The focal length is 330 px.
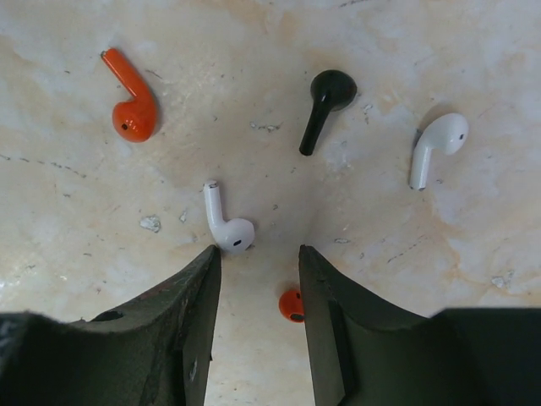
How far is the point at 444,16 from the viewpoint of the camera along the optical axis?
11.7 cm

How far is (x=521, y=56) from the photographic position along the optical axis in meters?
0.12

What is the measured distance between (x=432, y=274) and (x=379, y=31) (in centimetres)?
11.3

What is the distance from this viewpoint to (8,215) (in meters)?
0.14

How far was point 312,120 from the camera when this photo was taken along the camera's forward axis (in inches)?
4.71

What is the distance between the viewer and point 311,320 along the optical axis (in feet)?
0.36

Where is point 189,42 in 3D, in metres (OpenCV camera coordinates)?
(-0.029, -0.058, 0.117)

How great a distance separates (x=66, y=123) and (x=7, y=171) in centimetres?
3.4

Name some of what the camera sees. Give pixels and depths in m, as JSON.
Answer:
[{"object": "orange earbud", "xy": [139, 115], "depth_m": 0.118}, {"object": "black earbud", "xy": [325, 103], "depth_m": 0.116}]

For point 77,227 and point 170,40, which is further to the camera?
point 77,227

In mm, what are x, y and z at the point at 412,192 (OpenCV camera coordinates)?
(62, -6, 144)

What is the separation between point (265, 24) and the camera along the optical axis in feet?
0.38

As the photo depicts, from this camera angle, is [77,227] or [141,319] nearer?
[141,319]

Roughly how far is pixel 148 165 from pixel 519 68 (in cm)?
14.9

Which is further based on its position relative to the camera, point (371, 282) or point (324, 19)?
point (371, 282)

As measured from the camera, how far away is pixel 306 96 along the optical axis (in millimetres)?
126

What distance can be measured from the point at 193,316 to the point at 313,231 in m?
0.07

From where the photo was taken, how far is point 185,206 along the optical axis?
0.465ft
